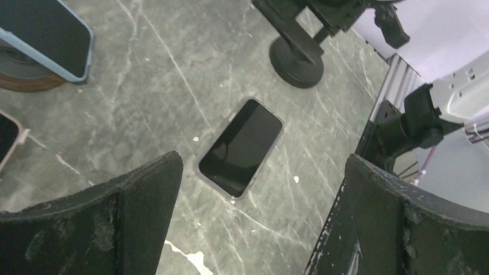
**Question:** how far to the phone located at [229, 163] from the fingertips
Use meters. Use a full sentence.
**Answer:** From the end effector fingertips to the phone located at [229, 163] it is 0.228 m.

